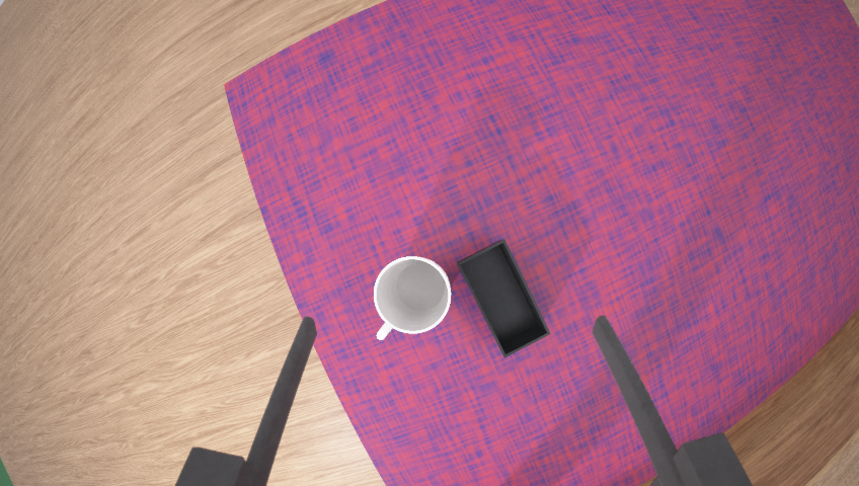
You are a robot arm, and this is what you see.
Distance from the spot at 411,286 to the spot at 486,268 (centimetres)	9.6 centimeters
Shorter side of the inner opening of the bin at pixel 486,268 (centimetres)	5.4 centimeters
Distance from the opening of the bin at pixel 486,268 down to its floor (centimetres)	5.3 centimeters
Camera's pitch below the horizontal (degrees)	86°
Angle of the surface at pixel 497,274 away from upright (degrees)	90°
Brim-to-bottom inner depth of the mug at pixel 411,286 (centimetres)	9.7 centimeters
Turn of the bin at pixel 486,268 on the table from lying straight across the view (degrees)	63°
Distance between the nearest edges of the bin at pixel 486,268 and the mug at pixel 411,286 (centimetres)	1.6 centimeters
